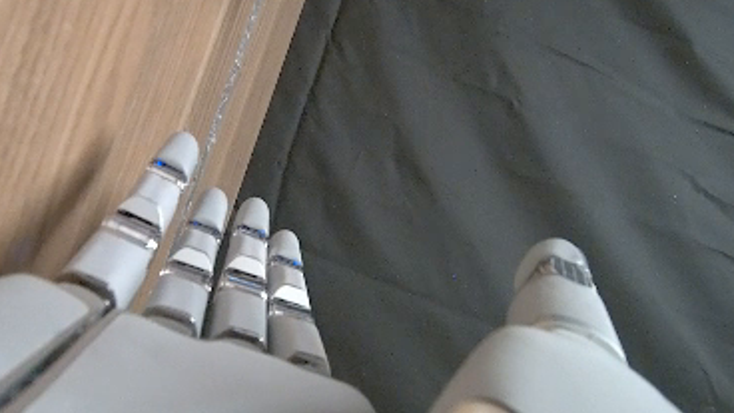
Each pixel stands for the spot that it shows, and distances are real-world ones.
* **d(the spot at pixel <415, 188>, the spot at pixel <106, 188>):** 51.6 centimetres
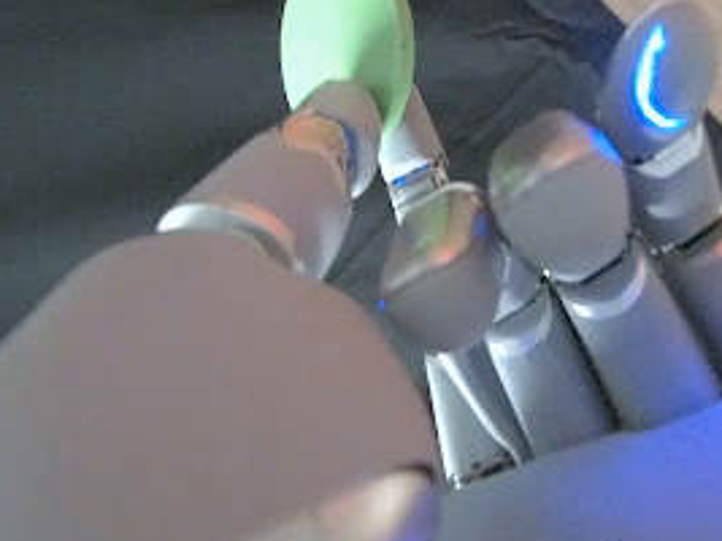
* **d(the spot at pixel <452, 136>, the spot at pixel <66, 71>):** 39.1 centimetres
